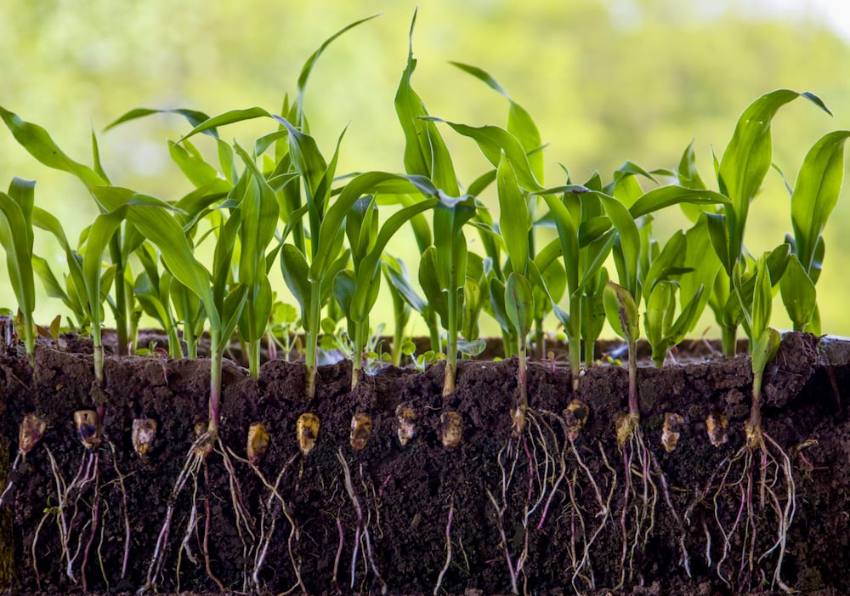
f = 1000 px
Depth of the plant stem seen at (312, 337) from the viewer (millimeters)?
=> 319mm
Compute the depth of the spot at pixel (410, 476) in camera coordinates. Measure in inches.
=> 12.3in
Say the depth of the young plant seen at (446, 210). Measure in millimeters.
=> 309mm
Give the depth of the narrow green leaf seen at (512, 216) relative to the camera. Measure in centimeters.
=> 30.9cm
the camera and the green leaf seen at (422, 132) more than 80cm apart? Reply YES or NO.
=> NO
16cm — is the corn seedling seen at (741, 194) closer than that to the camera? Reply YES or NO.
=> NO
